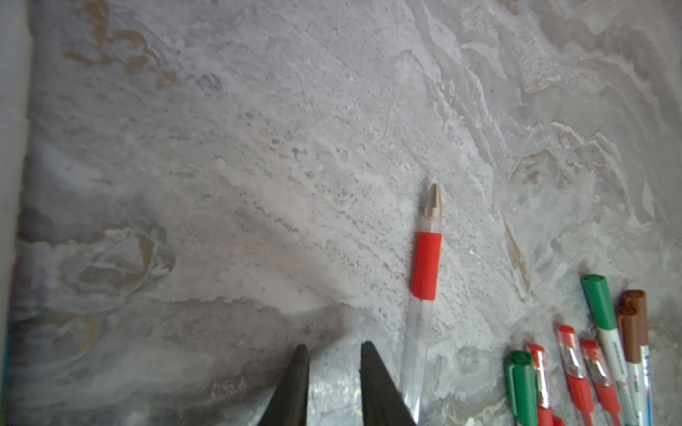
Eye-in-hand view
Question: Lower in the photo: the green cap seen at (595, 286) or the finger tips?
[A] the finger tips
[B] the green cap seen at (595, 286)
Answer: A

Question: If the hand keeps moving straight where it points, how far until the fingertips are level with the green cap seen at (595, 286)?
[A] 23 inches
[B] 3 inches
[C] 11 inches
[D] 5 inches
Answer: B

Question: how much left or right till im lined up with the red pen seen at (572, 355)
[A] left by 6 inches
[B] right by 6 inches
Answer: B

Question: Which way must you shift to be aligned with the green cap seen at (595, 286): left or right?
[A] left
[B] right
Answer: B

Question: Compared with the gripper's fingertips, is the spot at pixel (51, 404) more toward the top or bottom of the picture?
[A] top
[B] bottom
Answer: B

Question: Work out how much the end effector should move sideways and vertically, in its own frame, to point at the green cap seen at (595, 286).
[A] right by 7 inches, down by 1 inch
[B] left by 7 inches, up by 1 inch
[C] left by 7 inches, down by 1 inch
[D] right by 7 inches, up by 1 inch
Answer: A

